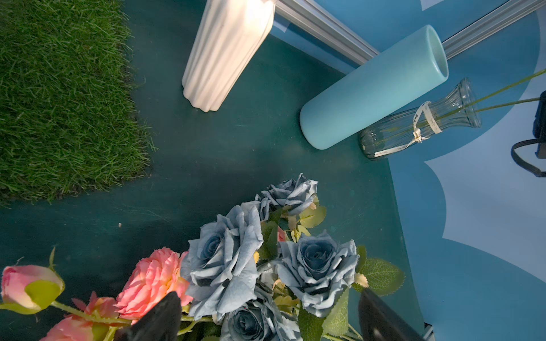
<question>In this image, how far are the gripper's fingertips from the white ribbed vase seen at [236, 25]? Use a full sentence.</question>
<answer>The gap from the gripper tips to the white ribbed vase seen at [236, 25] is around 18.2 centimeters.</answer>
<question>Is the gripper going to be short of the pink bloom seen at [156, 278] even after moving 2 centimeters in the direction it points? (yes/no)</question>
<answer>yes</answer>
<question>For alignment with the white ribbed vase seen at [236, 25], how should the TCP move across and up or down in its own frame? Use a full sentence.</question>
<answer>The alignment correction needed for the white ribbed vase seen at [236, 25] in the end effector's frame is 2.7 centimeters to the left and 12.6 centimeters up.</answer>
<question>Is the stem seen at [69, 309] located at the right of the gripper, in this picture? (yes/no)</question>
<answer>no</answer>
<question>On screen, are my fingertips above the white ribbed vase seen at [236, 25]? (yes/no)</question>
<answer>No.</answer>
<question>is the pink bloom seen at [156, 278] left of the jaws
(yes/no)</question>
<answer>yes</answer>
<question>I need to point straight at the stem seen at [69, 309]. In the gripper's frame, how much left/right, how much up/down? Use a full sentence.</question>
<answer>To line the gripper up with the stem seen at [69, 309] in its own frame, it should move 15.7 centimeters to the left and 6.1 centimeters down.</answer>
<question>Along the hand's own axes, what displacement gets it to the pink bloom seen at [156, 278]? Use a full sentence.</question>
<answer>Measured from the fingertips in the gripper frame, the pink bloom seen at [156, 278] lies 9.6 centimeters to the left, 5.2 centimeters down and 4.9 centimeters forward.</answer>
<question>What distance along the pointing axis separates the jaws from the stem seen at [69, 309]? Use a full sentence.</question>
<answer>The axial distance from the jaws to the stem seen at [69, 309] is 2.9 centimeters.</answer>
